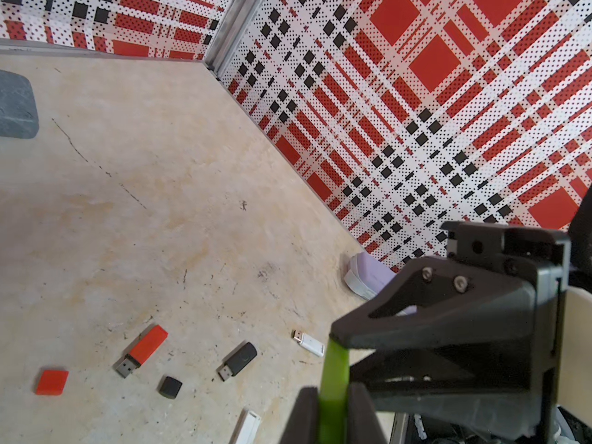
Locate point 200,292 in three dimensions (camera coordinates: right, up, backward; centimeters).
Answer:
(-11.6, -8.3, -40.4)

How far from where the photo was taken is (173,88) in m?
0.60

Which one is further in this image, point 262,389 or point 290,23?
point 290,23

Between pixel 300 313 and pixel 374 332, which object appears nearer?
pixel 374 332

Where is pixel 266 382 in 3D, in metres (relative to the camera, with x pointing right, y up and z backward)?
(-0.034, -0.185, -0.387)

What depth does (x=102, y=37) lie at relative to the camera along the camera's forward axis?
558mm

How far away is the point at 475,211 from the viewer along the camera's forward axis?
0.64m

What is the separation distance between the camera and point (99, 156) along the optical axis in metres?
0.42

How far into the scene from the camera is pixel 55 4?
483 mm

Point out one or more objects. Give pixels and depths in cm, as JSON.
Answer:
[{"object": "black cap", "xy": [170, 386], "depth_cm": 32.2}, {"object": "longer white usb drive", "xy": [243, 436], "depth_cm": 33.3}, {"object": "red usb drive", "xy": [143, 351], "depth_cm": 32.3}, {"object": "red cap", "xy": [52, 382], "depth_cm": 27.7}, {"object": "black usb drive", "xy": [237, 366], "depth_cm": 37.1}, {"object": "short white usb drive", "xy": [308, 342], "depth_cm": 45.2}]

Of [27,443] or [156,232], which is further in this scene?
[156,232]

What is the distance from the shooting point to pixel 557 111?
515mm

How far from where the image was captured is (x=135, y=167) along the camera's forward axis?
45.1 centimetres

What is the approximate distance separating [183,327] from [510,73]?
25.70 inches

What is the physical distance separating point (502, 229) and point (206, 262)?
36.7 cm

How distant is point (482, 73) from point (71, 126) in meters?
0.66

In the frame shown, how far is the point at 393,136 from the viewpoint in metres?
0.66

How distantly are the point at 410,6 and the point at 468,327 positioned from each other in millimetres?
632
